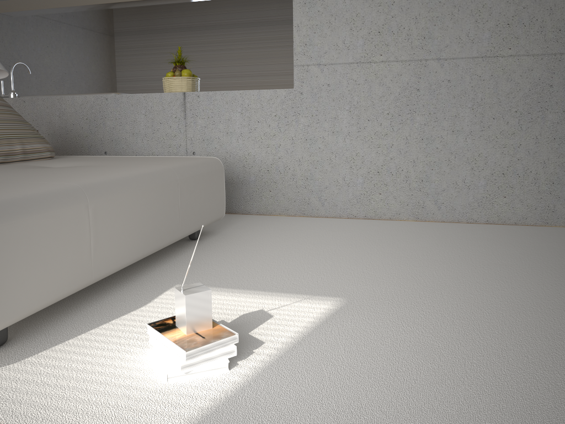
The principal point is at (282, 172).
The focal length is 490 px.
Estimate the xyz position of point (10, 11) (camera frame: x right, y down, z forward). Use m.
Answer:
(-2.89, -1.72, 5.18)

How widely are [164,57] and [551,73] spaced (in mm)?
6652

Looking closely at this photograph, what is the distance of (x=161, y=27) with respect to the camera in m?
8.49

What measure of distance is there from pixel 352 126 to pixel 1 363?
9.07 ft

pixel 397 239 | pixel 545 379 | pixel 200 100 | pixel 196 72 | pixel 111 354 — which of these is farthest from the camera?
pixel 196 72

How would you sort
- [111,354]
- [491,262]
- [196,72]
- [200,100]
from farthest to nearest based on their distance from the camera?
[196,72] → [200,100] → [491,262] → [111,354]

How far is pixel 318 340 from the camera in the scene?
169cm

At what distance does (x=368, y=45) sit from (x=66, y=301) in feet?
8.71

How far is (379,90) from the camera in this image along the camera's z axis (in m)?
3.64

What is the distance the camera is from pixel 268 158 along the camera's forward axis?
3.93 m

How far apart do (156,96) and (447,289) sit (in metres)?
2.90

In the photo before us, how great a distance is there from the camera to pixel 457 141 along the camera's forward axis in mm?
3530

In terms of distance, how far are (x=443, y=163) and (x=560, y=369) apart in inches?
87.6

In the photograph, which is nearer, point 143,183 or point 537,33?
point 143,183

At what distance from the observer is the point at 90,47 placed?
811 cm

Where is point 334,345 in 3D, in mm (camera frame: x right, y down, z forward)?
(177, 586, 1658)

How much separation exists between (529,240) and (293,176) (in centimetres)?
173

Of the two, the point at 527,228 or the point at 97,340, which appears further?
the point at 527,228

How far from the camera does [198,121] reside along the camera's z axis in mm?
4056

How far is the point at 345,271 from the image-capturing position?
2459 millimetres

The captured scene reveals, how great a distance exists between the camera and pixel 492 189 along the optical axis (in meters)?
3.50

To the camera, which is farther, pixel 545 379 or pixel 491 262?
pixel 491 262

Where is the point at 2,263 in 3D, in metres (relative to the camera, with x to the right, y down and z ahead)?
(-0.90, 0.29, 1.57)
